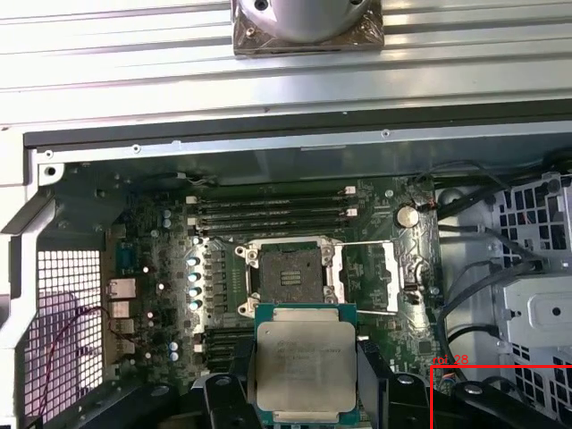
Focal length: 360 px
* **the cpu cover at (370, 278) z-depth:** 335 millimetres
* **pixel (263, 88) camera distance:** 375 millimetres
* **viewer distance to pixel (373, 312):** 331 millimetres
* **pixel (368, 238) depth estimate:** 338 millimetres
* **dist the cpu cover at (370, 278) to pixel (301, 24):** 254 millimetres
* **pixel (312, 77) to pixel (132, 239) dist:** 247 millimetres
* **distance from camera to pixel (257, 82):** 376 millimetres
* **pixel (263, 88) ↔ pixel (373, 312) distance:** 252 millimetres
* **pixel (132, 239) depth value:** 341 millimetres
